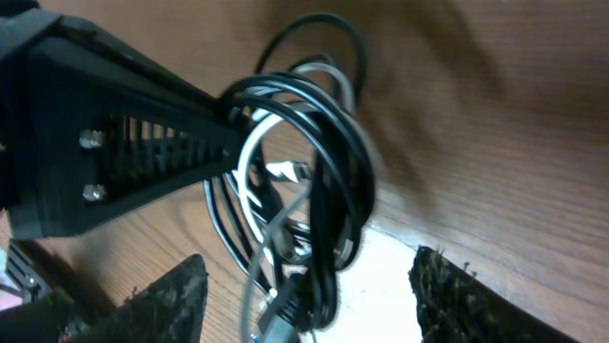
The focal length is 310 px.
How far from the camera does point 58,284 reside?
40.8cm

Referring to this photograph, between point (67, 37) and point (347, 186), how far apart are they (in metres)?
0.107

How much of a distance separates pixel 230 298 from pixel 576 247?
246 mm

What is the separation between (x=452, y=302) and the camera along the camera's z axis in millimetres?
81

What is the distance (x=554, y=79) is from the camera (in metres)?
0.160

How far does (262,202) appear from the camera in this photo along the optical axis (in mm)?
136

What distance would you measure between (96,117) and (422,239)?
18.0 cm

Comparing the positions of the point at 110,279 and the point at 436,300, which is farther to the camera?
the point at 110,279

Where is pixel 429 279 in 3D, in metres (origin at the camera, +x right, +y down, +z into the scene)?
(0.039, 0.034, 0.095)

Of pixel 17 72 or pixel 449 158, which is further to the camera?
pixel 449 158

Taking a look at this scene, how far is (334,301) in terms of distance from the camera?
0.376ft

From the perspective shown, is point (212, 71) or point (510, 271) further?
point (212, 71)

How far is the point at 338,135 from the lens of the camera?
10.9cm

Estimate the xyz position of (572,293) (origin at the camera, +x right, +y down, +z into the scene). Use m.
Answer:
(0.138, 0.063, 0.156)

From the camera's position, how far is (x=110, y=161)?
0.342ft

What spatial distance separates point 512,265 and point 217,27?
29.1 cm

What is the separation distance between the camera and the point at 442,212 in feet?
0.614

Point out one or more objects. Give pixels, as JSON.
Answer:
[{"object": "hanging cables", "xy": [304, 191]}]
